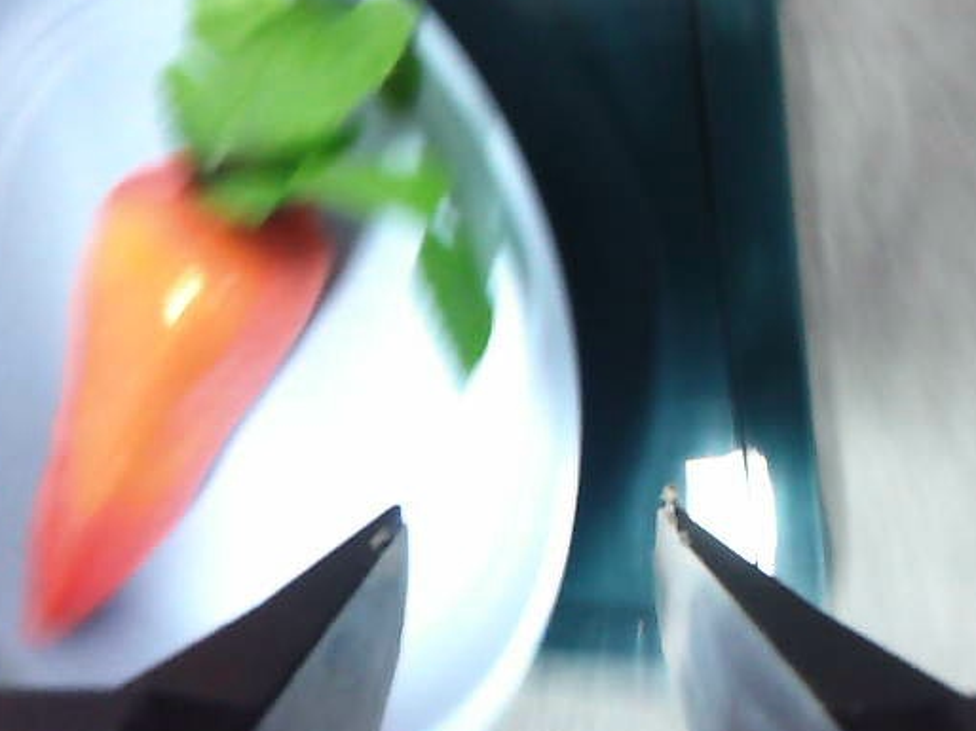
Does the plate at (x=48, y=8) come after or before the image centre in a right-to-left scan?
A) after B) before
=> A) after
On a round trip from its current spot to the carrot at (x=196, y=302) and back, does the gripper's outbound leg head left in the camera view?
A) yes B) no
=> A) yes
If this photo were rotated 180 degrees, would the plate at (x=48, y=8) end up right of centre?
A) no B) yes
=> B) yes
